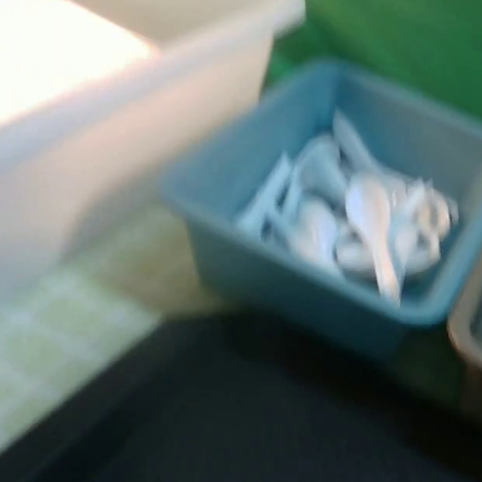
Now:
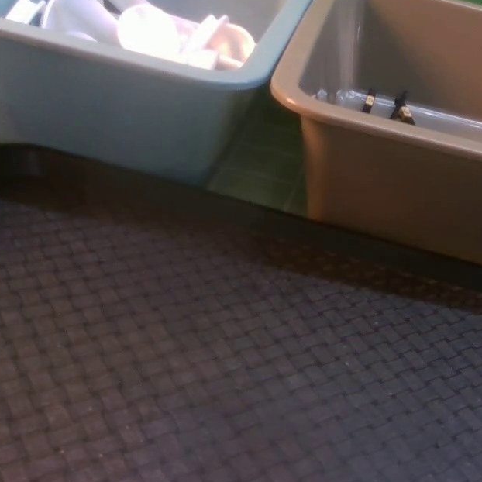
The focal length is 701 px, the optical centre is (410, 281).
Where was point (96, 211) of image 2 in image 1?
[305, 381]
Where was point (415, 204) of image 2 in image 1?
out of view
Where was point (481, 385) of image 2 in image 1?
out of view
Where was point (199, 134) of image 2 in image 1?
[389, 339]
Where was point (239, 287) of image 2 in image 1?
[395, 474]
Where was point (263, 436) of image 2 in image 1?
out of view
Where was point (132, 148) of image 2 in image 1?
[340, 336]
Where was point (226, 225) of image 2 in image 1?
[395, 410]
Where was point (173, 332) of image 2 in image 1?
out of view
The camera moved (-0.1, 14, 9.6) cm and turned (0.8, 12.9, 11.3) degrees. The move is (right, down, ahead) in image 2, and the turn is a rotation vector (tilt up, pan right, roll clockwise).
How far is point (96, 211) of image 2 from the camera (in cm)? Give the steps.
Match in image 1: (305, 381)
Lens distortion: small
With the camera's turn undone = (305, 381) rotated by (-0.8, -12.9, -11.3) degrees = (160, 433)
Shift in y = 433 - 211 = 222 px
Pixels from centre = 433 - 281 = 152 px
Depth = (focal length × move down - pixels from centre × move ahead) / shift = (701 × 14 - 152 × 9.6) / 222 = (9814 - 1459.2) / 222 = 8354.8 / 222 = 37.6 cm
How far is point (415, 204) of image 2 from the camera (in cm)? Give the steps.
Match in image 1: out of view, so can't triangulate
Depth by eye ≈ 37.4 cm
